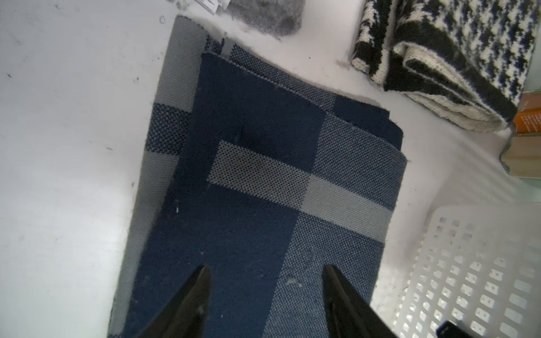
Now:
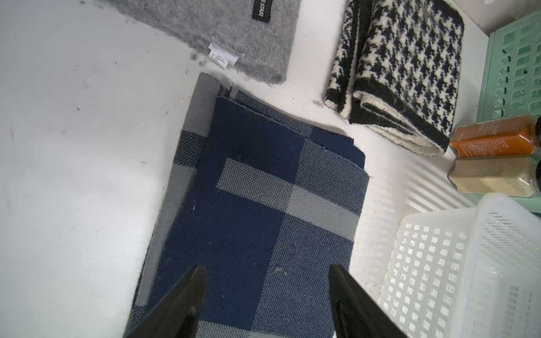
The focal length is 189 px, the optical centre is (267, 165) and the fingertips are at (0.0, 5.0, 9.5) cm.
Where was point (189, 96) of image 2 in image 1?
[162, 52]
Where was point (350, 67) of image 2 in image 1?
[388, 11]
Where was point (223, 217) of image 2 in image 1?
[217, 219]
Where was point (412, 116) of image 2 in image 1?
[475, 78]
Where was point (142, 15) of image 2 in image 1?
out of view
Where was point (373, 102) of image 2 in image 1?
[423, 58]
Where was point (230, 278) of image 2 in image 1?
[230, 294]
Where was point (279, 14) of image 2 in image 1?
out of view
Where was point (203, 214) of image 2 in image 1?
[191, 217]
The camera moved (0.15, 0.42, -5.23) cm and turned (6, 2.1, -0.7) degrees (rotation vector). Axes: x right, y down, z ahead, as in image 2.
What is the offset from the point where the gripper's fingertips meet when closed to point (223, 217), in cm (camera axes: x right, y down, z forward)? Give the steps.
In image 1: (217, 219)
Lens distortion: small
Corrected for the turn = (217, 219) rotated by (-6, -2.1, 0.7) degrees = (207, 241)
Parallax in y = 241 - 217 = 24 px
Pixels from centre = 241 - 165 = 76 px
Depth = (focal length * move down - pixels from centre * move ahead) / parallax = (189 * 0.42 - 76 * (-5.23)) / 24 = (79.38 - (-397.48)) / 24 = 476.86 / 24 = 19.9 cm
Right of the camera ~ -4.7 cm
Down from the camera ~ 5.1 cm
Offset = (right, down, depth) - fingertips = (-4.7, 5.1, 19.9) - (0.0, 5.0, 9.5) = (-4.7, 0.1, 10.4) cm
Between the fingers? no
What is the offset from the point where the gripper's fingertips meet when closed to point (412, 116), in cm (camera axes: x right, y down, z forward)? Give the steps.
In image 1: (475, 78)
Lens distortion: small
Corrected for the turn = (475, 78) rotated by (-6, -2.1, 0.7) degrees = (453, 106)
Parallax in x = 453 - 412 = 41 px
Pixels from centre = 453 - 267 = 186 px
Depth = (focal length * move right - pixels from centre * move ahead) / parallax = (189 * 0.15 - 186 * (-5.23)) / 41 = (28.35 - (-972.78)) / 41 = 1001.13 / 41 = 24.4 cm
Right of the camera ~ 18.7 cm
Down from the camera ~ -5.9 cm
Offset = (right, down, depth) - fingertips = (18.7, -5.9, 24.4) - (0.0, 5.0, 9.5) = (18.7, -10.9, 14.9) cm
Between the fingers? no
